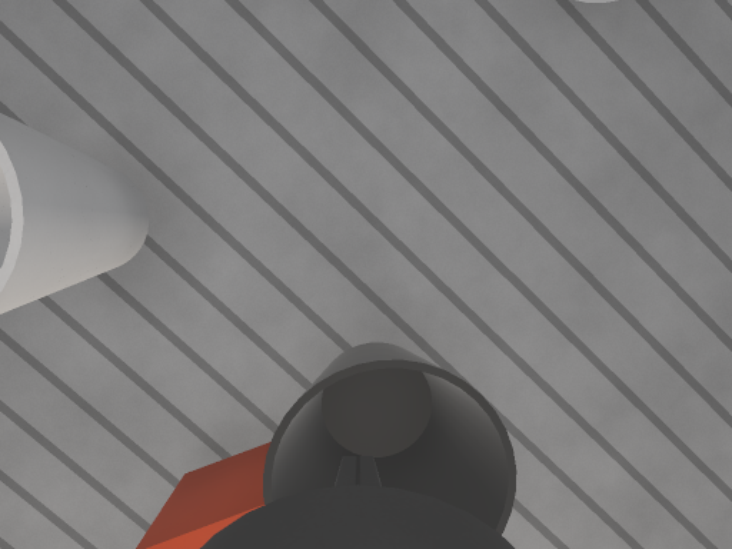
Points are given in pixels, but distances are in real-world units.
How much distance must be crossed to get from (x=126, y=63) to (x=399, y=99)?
0.433ft

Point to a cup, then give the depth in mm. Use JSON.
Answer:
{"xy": [398, 432], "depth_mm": 248}

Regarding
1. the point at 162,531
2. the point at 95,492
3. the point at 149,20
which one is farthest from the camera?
the point at 95,492

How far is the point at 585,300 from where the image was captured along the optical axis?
0.819 feet

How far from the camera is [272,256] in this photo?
0.241 meters

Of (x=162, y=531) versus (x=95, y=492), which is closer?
(x=162, y=531)

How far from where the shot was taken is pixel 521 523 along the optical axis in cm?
26.0

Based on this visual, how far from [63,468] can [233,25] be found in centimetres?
23.9

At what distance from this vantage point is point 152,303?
0.788 feet

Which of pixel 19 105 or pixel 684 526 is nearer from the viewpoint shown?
pixel 19 105

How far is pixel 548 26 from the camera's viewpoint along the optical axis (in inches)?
9.27

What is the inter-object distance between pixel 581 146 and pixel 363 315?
13.9 cm

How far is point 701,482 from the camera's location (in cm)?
26.2

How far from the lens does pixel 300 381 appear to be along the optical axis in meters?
0.247

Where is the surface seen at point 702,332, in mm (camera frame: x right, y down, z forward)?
(179, 31, 254)

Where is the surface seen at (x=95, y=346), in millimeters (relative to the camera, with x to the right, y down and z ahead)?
(-137, 36, 241)

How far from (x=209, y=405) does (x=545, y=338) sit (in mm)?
178

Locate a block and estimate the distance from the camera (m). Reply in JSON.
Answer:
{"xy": [209, 501], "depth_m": 0.208}

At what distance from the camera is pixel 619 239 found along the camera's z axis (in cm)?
24.7
